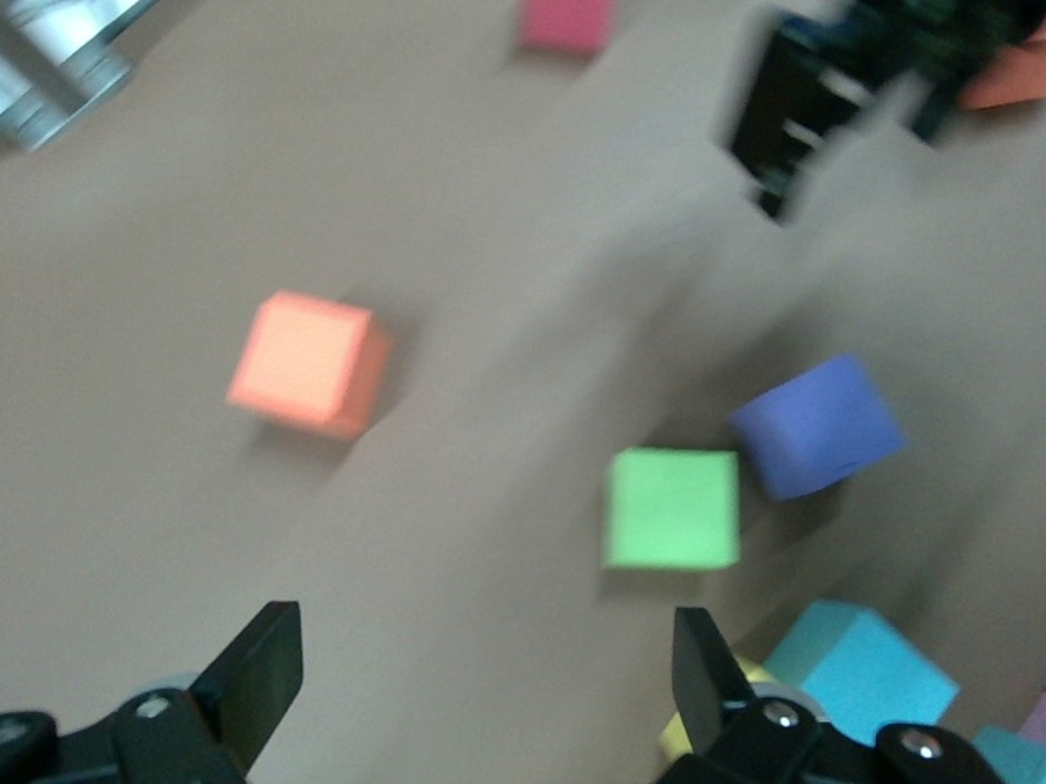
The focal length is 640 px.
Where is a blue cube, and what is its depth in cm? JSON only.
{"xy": [819, 428], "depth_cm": 34.7}
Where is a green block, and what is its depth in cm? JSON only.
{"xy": [674, 497], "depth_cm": 33.7}
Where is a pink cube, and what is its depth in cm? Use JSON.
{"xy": [572, 25], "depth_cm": 46.1}
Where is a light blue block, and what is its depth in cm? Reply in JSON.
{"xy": [1019, 760], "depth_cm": 32.8}
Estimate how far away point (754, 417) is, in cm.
37.8
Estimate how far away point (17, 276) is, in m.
0.43
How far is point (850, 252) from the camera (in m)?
0.43
